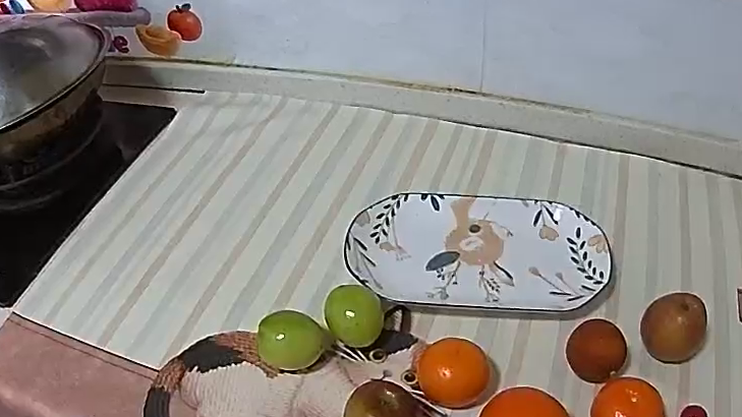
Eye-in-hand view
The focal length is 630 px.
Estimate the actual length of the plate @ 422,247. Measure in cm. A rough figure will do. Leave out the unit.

28

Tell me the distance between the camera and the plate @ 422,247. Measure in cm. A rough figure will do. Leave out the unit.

67

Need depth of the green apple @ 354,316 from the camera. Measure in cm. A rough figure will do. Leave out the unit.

57

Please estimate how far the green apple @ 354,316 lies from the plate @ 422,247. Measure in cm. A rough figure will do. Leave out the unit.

14

